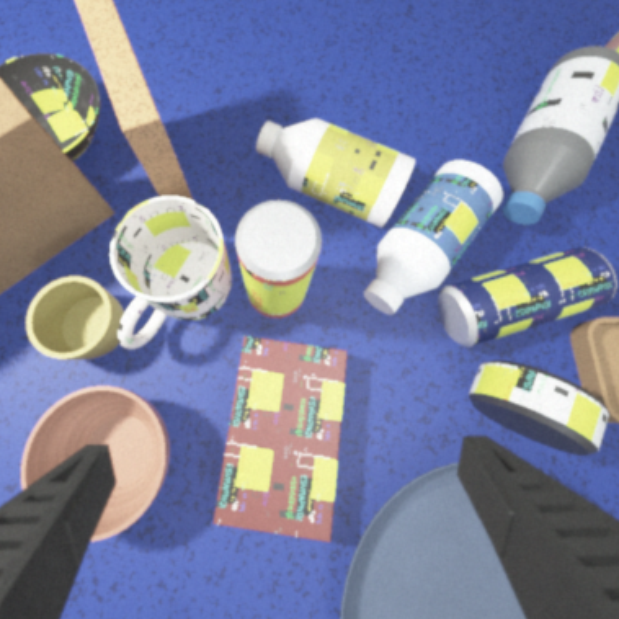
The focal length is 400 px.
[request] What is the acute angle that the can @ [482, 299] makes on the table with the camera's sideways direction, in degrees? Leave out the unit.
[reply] 18
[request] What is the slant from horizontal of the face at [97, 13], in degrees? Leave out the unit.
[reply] 0
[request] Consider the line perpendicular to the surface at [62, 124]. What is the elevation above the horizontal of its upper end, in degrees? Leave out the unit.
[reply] 90
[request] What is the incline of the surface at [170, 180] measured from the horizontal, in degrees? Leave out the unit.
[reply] 90
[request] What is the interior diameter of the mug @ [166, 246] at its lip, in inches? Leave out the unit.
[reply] 3
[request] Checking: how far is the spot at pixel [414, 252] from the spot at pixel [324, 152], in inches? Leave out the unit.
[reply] 4
